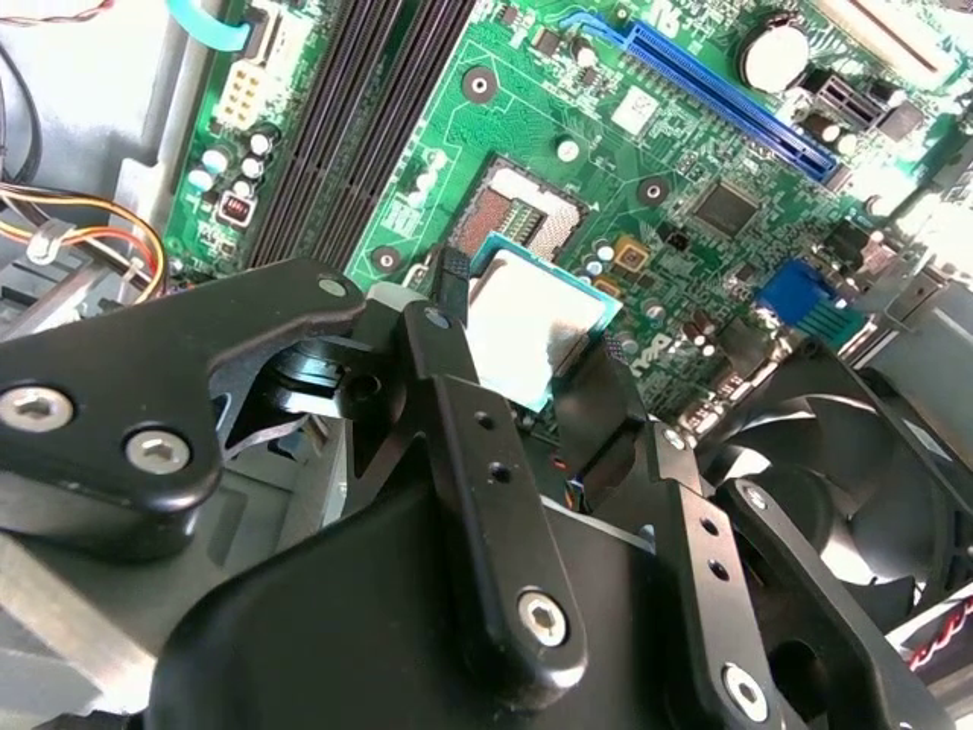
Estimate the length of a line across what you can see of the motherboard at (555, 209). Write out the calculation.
Actual size ≈ 28.3 cm
Edge pixels: (174, 209), (909, 209)
Size in the image = 909 - 174 = 735 px
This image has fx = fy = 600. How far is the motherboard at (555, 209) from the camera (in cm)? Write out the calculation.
Distance = focal length × actual size / size in the image = 600 × 28.3 / 735 = 23.1 cm
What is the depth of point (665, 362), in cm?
27.2
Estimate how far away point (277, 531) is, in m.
0.314
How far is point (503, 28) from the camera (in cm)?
19.3
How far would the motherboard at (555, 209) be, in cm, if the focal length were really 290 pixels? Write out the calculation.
Distance = focal length × actual size / size in the image = 290 × 28.3 / 735 = 11.2 cm
